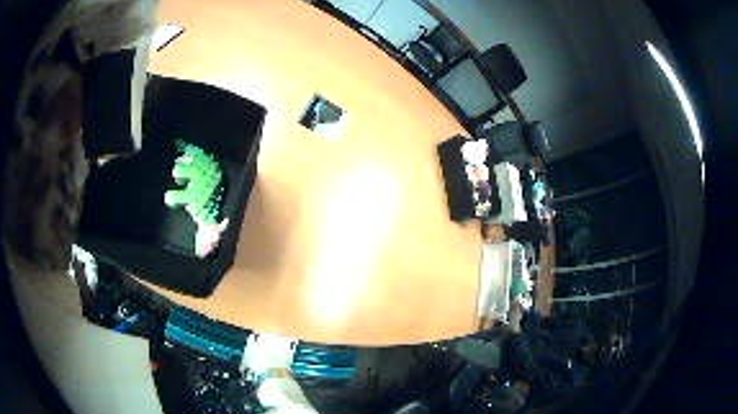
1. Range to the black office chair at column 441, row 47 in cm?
181.5
